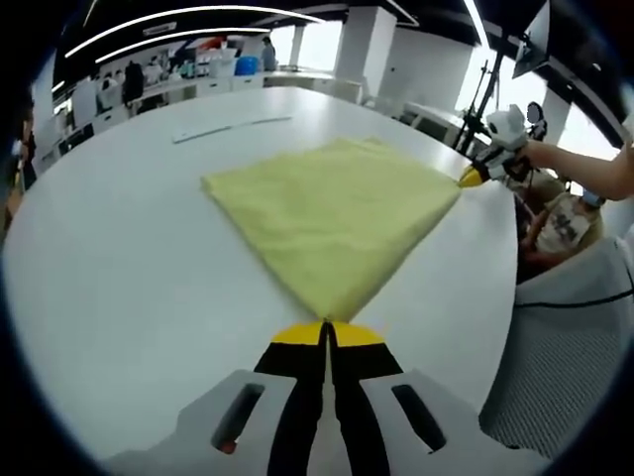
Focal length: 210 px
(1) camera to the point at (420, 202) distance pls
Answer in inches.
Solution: around 10.8 inches
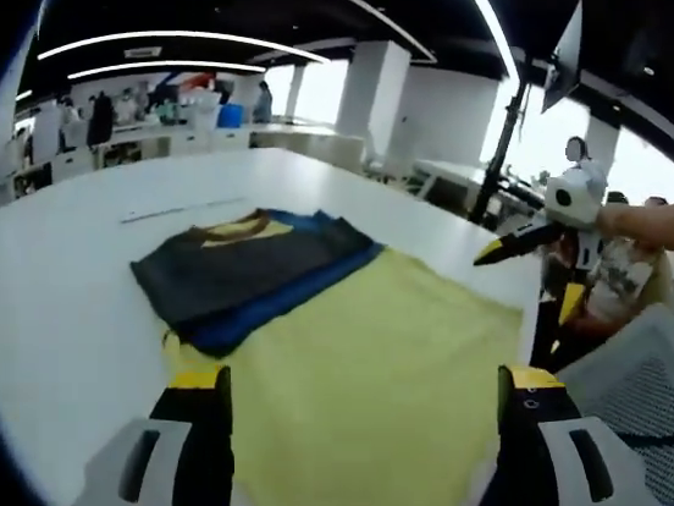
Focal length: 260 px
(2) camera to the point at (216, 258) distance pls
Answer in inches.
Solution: around 11.8 inches
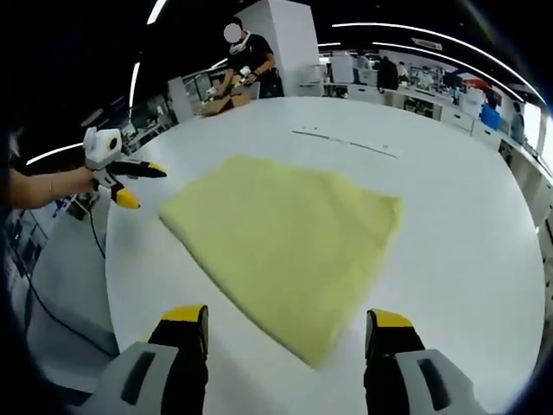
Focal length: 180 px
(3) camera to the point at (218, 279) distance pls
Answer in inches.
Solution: around 7.2 inches
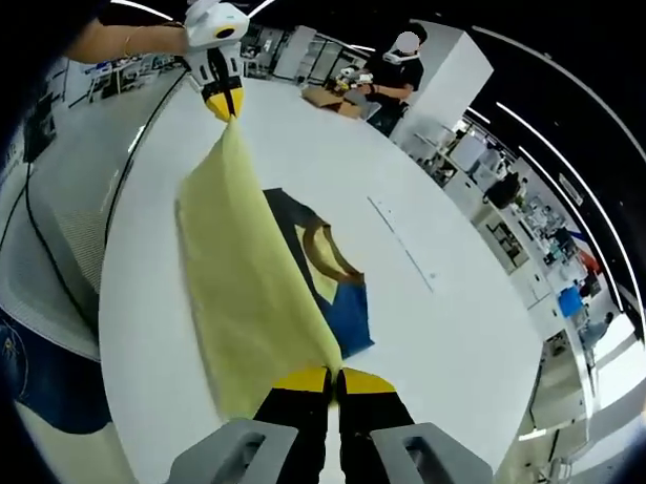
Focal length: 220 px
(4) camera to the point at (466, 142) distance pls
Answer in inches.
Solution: around 73.1 inches
